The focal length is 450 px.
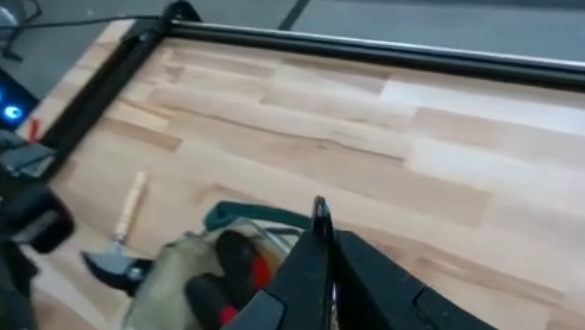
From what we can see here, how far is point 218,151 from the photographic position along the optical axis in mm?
618

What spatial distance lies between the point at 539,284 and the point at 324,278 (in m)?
0.380

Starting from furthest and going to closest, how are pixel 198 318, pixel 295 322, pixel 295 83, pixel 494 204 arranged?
1. pixel 295 83
2. pixel 494 204
3. pixel 198 318
4. pixel 295 322

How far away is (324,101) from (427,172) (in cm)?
17.7

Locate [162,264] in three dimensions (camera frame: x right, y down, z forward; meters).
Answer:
(-0.103, 0.079, 0.360)

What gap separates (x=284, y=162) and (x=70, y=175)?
0.364 meters

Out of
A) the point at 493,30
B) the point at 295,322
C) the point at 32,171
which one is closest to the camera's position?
the point at 295,322

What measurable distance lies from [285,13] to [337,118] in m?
1.794

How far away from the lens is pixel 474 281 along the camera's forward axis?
40.7cm

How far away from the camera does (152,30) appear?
0.819m

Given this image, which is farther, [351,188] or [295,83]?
[295,83]

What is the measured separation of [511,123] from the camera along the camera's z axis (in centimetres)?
48.3

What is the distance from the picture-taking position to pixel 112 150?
703mm

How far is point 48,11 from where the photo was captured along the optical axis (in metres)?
3.216

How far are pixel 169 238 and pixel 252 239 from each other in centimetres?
24.9

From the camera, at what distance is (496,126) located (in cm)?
48.7

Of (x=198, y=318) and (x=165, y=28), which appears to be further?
(x=165, y=28)

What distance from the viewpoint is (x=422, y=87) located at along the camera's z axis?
553mm

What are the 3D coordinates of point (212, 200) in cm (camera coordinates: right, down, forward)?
(-10.0, 4.5, 57.3)

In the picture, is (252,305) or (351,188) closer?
(252,305)

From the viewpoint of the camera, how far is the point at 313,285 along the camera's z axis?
0.076m

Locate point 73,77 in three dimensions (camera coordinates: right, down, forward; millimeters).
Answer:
(-405, -161, 847)

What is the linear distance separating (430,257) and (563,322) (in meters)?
0.119
